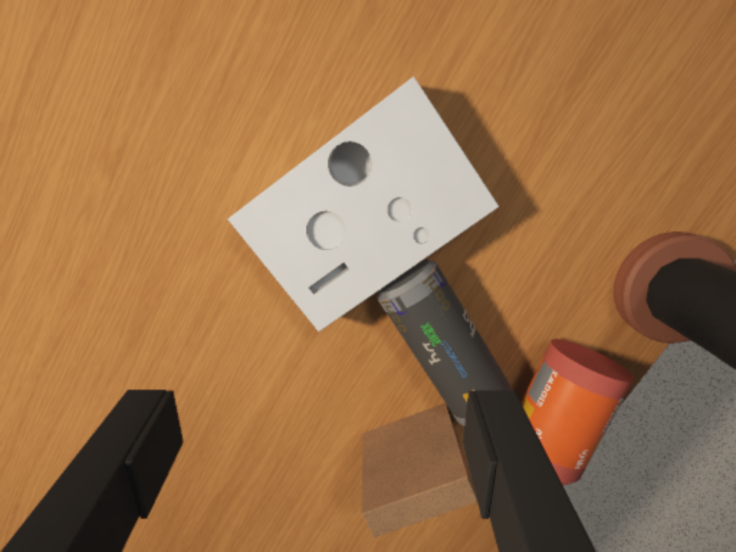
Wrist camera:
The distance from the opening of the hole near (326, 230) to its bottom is 0.5 centimetres.
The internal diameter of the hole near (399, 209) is 1.8 centimetres.
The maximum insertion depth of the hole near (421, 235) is 0.4 centimetres.
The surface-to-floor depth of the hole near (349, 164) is 2.9 centimetres.
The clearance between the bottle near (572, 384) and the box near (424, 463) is 3.8 centimetres.
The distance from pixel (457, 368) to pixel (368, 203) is 14.0 centimetres.
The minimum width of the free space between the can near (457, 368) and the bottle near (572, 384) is 1.2 centimetres.
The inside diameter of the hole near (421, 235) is 1.2 centimetres.
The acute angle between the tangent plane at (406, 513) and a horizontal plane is 0 deg.
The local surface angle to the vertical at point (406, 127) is 90 deg.
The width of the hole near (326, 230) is 2.8 centimetres.
